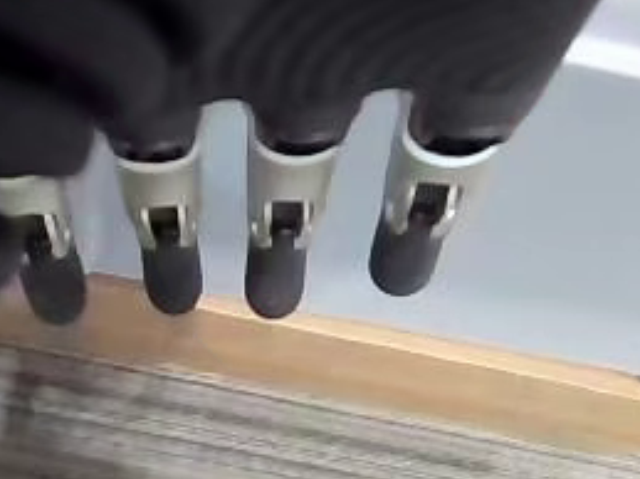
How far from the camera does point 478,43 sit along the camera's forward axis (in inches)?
3.85

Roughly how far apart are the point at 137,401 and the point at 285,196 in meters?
0.456

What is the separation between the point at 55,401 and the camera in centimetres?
58.9

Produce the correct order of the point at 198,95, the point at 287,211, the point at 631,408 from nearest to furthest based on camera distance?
1. the point at 198,95
2. the point at 287,211
3. the point at 631,408

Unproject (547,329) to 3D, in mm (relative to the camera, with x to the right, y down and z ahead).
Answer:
(103, 44, 391)

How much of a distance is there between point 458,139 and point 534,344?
0.314m

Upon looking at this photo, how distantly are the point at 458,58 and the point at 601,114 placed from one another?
0.112 meters

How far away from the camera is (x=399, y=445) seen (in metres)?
0.628

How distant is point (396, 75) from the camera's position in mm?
103

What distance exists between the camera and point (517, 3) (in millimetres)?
91

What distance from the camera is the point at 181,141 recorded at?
5.31 inches

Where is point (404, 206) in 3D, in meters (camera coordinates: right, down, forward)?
(0.015, -0.006, 0.157)

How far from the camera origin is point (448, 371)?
1.528 ft

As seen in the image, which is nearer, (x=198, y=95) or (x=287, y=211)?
(x=198, y=95)

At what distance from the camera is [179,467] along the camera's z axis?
1.937 ft

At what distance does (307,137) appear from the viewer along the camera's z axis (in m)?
0.118

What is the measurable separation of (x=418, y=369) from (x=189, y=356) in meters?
0.173

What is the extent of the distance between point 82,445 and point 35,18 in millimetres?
572

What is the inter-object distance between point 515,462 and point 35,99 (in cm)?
62.8

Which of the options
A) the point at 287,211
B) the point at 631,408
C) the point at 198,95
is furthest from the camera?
the point at 631,408

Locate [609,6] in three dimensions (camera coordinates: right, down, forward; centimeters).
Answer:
(5.4, -4.4, 17.7)
